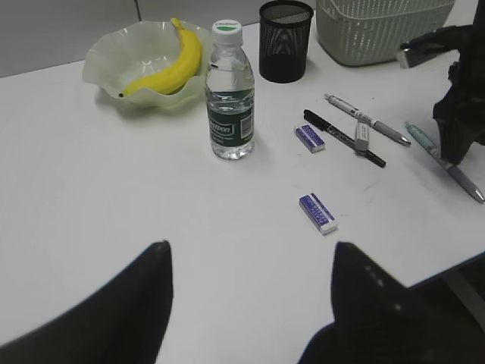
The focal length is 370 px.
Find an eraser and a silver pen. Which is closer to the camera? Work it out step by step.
Eraser: pixel (315, 210), depth ≈ 42.0 cm
Silver pen: pixel (377, 125), depth ≈ 52.1 cm
Depths: 42.0 < 52.1
Closer: eraser
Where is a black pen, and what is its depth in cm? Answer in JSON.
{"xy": [312, 117], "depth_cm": 53.4}
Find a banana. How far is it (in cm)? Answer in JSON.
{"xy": [169, 80], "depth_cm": 56.5}
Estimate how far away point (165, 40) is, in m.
0.64
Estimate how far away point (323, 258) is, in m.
0.39
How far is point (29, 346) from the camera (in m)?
0.07
